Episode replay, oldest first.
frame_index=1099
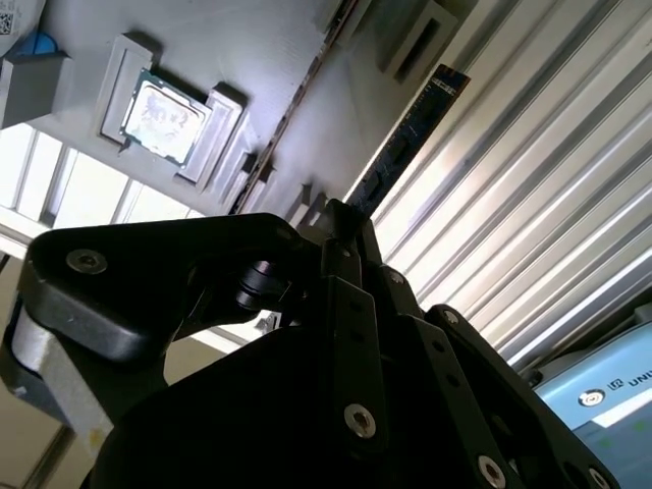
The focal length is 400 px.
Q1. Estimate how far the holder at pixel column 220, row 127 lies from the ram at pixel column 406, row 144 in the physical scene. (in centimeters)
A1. 11.2

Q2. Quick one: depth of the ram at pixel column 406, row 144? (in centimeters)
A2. 13.8

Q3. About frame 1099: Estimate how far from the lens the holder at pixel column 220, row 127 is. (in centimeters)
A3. 20.9

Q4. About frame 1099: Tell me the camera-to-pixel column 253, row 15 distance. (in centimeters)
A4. 19.2

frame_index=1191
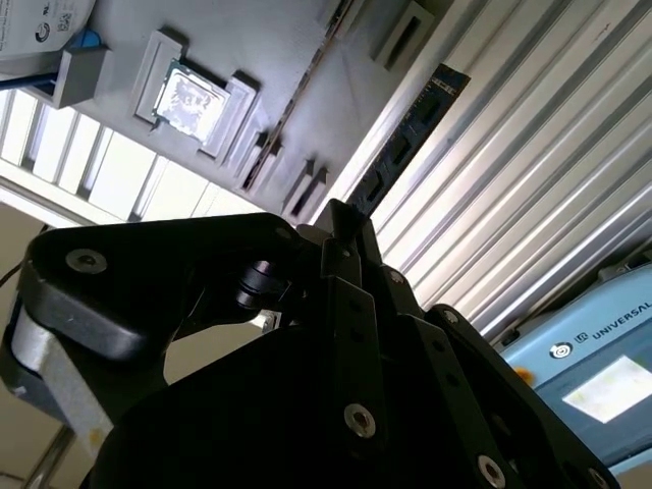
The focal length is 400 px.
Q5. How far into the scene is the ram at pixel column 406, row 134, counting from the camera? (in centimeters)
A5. 13.9

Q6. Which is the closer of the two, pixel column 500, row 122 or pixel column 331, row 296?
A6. pixel column 331, row 296

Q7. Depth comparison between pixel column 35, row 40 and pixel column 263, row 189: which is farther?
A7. pixel column 263, row 189

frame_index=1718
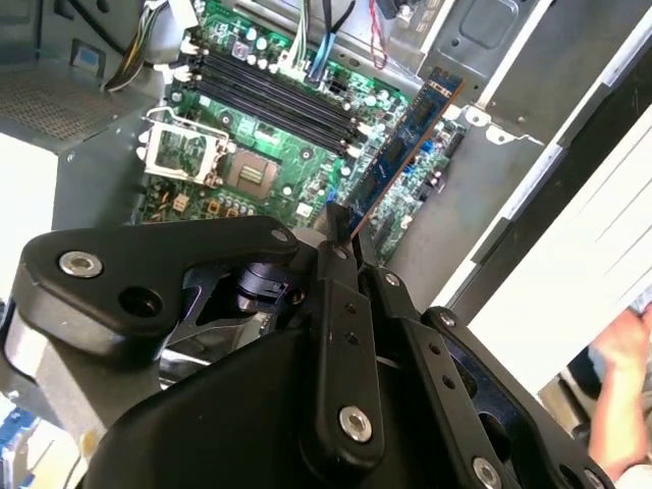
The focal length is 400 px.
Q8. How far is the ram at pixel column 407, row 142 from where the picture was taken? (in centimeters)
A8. 13.9

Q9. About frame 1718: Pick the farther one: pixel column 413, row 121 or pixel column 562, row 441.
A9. pixel column 413, row 121

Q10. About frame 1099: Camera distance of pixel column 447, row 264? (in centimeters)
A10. 26.9

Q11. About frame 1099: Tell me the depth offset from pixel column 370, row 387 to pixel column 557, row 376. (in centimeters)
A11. 20.7

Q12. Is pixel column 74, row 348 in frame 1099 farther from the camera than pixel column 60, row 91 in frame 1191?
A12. No.

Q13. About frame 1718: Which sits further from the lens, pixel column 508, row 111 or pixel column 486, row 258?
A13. pixel column 508, row 111

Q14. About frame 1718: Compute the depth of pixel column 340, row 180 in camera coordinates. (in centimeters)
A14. 37.1

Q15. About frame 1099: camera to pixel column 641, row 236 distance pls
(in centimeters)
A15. 25.6

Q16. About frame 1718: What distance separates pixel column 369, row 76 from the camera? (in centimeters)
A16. 33.1

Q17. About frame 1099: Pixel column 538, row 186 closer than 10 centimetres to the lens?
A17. No.

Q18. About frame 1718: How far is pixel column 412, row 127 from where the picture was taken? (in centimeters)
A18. 14.0

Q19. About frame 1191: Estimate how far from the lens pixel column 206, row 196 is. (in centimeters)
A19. 29.5

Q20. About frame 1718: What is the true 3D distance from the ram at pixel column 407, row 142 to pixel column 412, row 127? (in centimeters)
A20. 0.6

